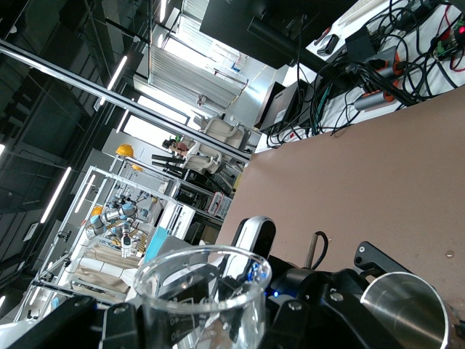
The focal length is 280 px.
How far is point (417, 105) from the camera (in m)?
0.52
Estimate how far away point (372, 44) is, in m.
0.73
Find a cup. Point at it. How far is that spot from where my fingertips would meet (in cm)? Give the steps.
Where the fingertips would meet: pixel (215, 278), depth ≈ 16.4 cm
Cup: pixel (202, 292), depth ≈ 14.0 cm
Ahead = object depth − fingertip depth = 14.0 − 16.4 = -2.4 cm
Right of the fingertips ≈ -0.5 cm
Down from the fingertips ≈ -0.2 cm
Straight-line distance = √(ahead² + right² + down²) = √((-2.4)² + (-0.5)² + (-0.2)²) = 2.5 cm
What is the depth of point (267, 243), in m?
0.30
